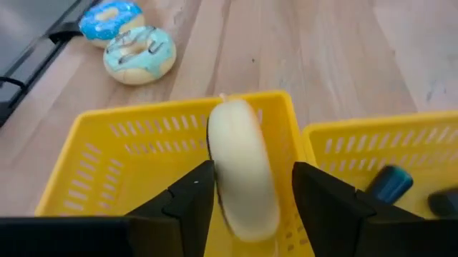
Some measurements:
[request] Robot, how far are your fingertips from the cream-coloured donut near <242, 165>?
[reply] 8 millimeters
